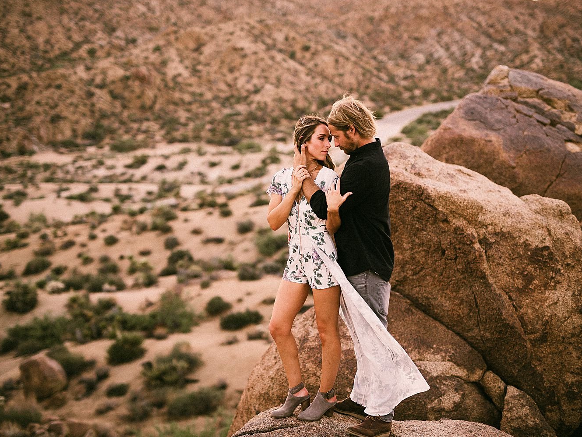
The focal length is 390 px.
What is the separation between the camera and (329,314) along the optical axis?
2.81 metres

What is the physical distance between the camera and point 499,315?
3743 millimetres

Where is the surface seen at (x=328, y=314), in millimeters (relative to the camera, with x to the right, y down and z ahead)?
(270, 692, 2809)

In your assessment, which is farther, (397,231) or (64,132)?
(64,132)

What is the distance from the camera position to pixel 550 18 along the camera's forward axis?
45918 millimetres

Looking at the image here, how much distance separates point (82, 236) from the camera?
693 inches

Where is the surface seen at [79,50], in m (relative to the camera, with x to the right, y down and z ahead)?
(-23.51, -18.68, 43.64)

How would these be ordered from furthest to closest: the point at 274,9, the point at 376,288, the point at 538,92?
the point at 274,9
the point at 538,92
the point at 376,288

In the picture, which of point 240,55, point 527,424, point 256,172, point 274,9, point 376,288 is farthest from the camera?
point 274,9

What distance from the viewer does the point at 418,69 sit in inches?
1873

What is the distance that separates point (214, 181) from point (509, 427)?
2225 cm

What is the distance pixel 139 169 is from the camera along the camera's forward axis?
26752 millimetres

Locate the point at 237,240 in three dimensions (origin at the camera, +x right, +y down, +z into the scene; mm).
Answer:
(-2211, 928, 16133)

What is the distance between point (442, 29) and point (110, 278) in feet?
176

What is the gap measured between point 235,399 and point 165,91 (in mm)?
38474

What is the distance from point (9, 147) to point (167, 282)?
27.7 m

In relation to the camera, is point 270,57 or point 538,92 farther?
point 270,57

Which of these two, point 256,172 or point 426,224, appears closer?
point 426,224

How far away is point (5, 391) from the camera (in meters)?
8.97

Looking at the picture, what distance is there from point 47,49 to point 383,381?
52.1m

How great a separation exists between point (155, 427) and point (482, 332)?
20.2 ft

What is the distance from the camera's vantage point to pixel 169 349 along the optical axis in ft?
32.4

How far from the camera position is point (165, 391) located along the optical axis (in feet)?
27.8
